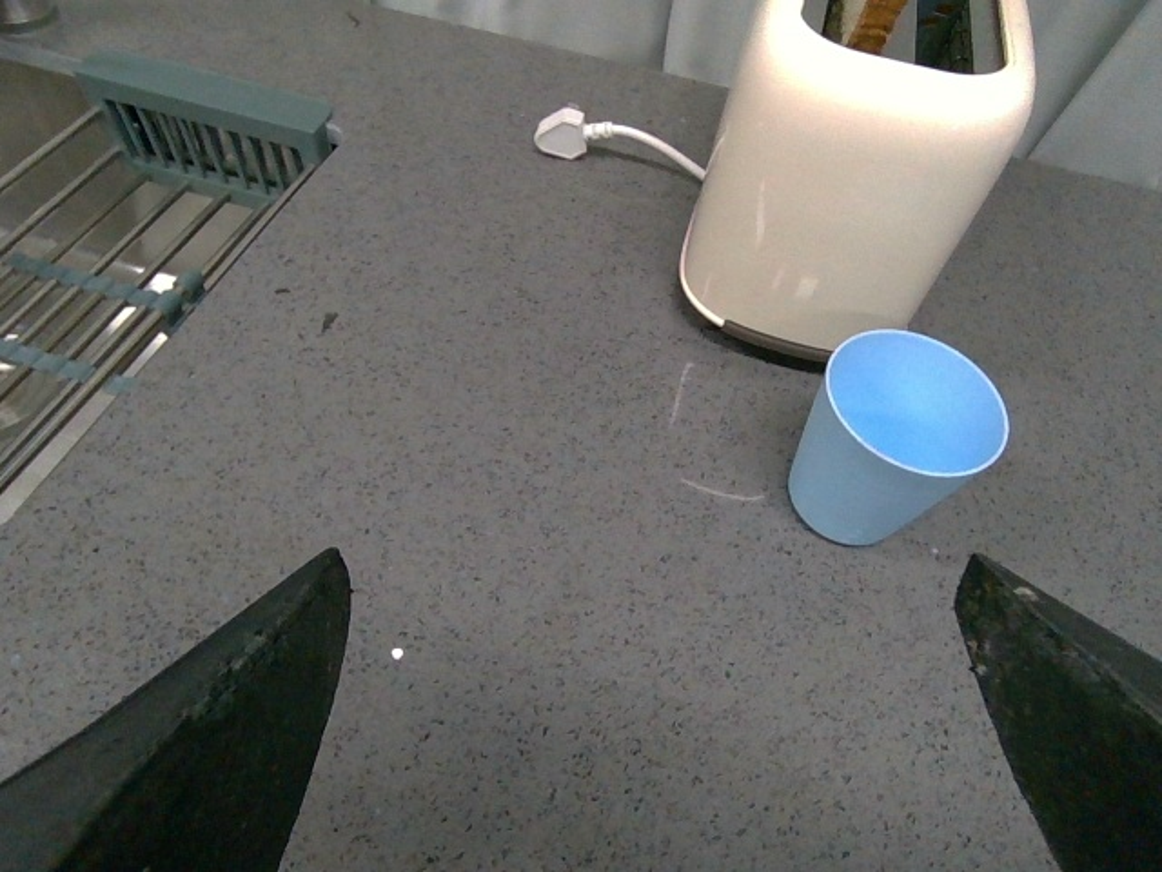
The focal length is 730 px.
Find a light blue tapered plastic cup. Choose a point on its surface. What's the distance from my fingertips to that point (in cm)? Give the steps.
Where the fingertips would meet: pixel (653, 578), depth ≈ 10.2 cm
Light blue tapered plastic cup: pixel (910, 418), depth ≈ 34.8 cm
Ahead = object depth - fingertip depth = 34.8 - 10.2 = 24.6 cm
Right of the fingertips ≈ 14.9 cm
Down from the fingertips ≈ -3.2 cm
Straight-line distance = sqrt(ahead^2 + right^2 + down^2) = sqrt(24.6^2 + 14.9^2 + (-3.2)^2) = 28.9 cm
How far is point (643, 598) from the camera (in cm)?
32.4
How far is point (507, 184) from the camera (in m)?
0.498
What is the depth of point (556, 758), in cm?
28.0
